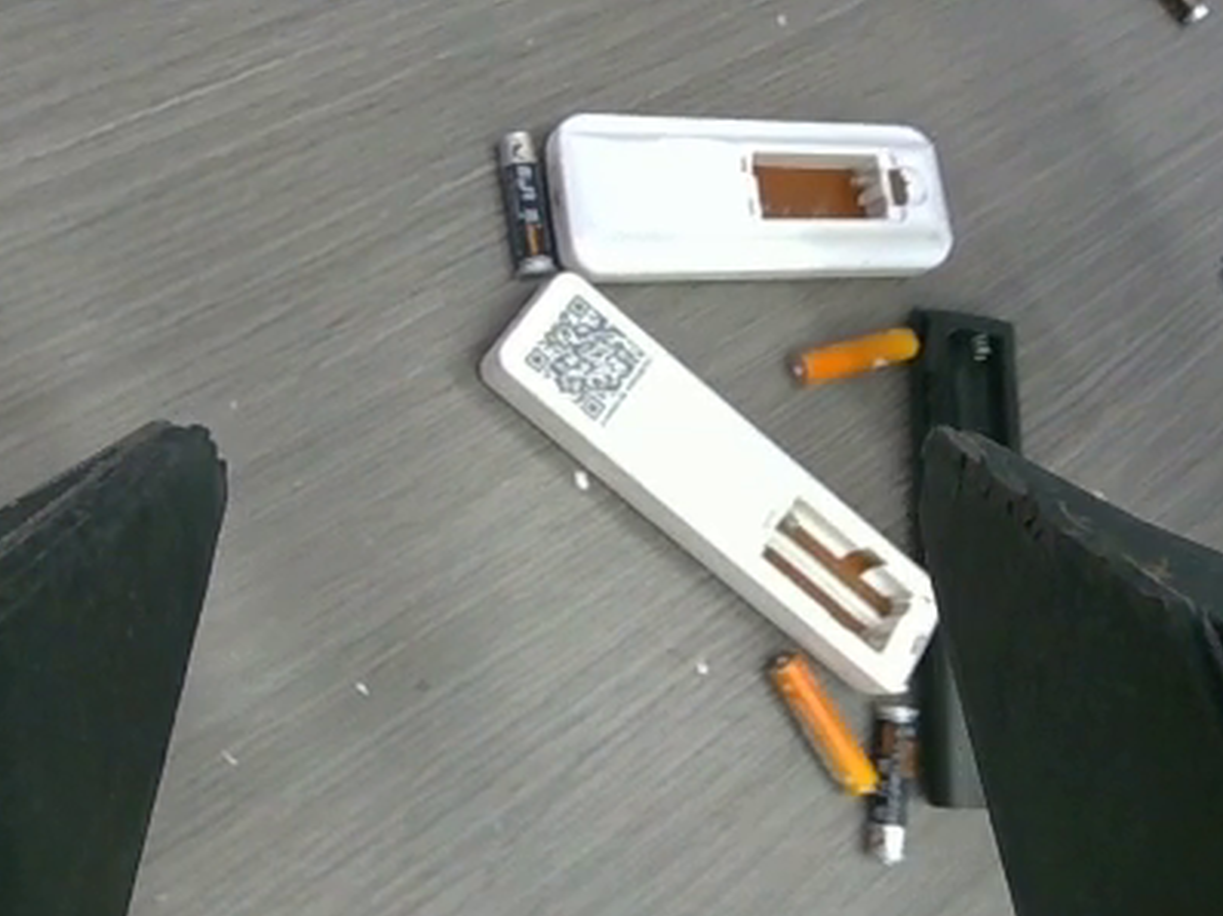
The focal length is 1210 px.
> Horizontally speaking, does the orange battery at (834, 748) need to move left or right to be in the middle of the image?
left
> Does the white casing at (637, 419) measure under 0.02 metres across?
no
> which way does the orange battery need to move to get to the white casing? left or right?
left
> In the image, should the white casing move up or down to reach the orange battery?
down
